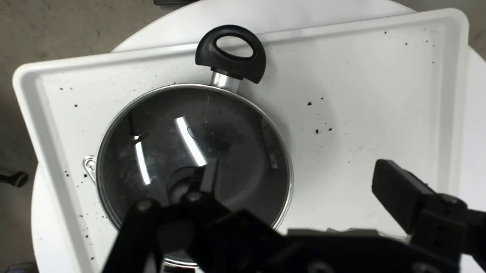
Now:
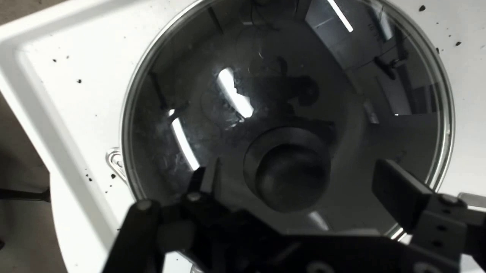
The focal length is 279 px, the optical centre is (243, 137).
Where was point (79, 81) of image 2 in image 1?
[75, 105]
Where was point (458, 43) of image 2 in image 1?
[330, 129]
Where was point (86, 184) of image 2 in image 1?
[64, 178]
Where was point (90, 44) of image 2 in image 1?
[89, 83]
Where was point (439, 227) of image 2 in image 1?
on the gripper
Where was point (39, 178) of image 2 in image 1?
[11, 162]
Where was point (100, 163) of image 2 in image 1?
[78, 164]
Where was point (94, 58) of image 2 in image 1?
[90, 92]
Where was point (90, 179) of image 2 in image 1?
[67, 175]
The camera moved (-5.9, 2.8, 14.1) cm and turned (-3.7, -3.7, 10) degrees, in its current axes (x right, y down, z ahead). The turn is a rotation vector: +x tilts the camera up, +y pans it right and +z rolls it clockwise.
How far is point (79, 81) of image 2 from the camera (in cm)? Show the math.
Same point in image 1: (75, 105)
Lens distortion: small
With the camera's turn undone = (75, 105) rotated by (3.7, 3.7, -10) degrees = (93, 116)
Shift in y = 116 − 81 = 35 px
Pixels from centre = 116 − 137 = -21 px
Depth = (focal length × move down − pixels from centre × move ahead) ÷ shift = (279 × 2.8 − (-21) × 14.1) ÷ 35 = (781.2 − (-296.1)) ÷ 35 = 1077.3 ÷ 35 = 30.8 cm
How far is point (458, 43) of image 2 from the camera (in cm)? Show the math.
Same point in image 1: (330, 129)
Lens distortion: small
With the camera's turn undone = (330, 129) rotated by (3.7, 3.7, -10) degrees = (346, 94)
Shift in x = 346 − 458 = -112 px
Pixels from centre = 346 − 243 = 103 px
Depth = (focal length × move right − pixels from centre × move ahead) ÷ shift = (279 × (-5.9) − 103 × 14.1) ÷ (-112) = (-1646.1 − 1452.3) ÷ (-112) = -3098.4 ÷ (-112) = 27.7 cm
